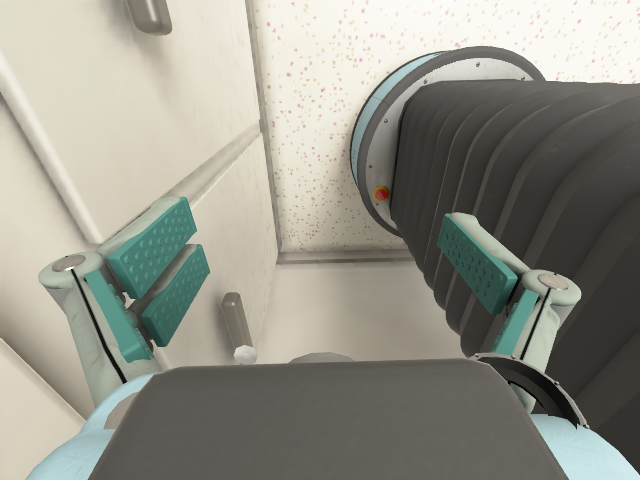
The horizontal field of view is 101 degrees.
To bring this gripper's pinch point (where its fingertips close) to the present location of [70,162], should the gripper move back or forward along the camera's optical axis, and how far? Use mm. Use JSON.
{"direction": "forward", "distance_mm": 42}

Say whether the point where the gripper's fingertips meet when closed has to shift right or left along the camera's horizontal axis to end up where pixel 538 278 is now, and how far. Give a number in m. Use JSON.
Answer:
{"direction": "right", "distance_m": 0.070}

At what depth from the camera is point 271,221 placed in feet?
2.931

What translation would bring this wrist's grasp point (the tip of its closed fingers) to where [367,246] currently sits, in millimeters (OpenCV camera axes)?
(201, 31, 983)

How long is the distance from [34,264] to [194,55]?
33.1 centimetres

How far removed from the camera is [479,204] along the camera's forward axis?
1.061 feet

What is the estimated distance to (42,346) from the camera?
0.544 feet

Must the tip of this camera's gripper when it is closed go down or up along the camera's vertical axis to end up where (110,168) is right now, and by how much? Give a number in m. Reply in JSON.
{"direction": "up", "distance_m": 0.053}

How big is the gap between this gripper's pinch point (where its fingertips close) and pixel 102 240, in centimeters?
17.8

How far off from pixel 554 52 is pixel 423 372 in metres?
1.145

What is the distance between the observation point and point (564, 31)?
0.740 metres

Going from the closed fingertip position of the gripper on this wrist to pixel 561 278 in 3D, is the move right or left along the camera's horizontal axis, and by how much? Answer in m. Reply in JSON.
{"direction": "right", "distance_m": 0.077}

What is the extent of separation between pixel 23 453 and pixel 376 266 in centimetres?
99.8

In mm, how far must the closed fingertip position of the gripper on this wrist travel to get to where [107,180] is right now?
186

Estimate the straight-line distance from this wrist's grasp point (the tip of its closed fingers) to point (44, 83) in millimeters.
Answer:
192

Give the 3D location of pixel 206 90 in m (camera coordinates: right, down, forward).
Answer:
(-0.170, -0.224, 0.395)

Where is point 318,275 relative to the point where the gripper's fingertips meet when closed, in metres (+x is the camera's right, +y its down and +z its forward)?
(-0.006, 0.141, 0.887)

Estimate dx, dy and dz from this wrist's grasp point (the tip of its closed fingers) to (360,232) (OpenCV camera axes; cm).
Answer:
(16.6, -2.7, 94.6)

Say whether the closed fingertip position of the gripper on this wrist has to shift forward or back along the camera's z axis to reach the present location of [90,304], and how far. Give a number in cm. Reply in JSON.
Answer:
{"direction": "back", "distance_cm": 6.9}

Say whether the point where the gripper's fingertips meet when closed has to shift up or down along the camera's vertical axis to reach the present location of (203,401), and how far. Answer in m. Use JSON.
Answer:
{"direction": "down", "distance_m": 0.016}
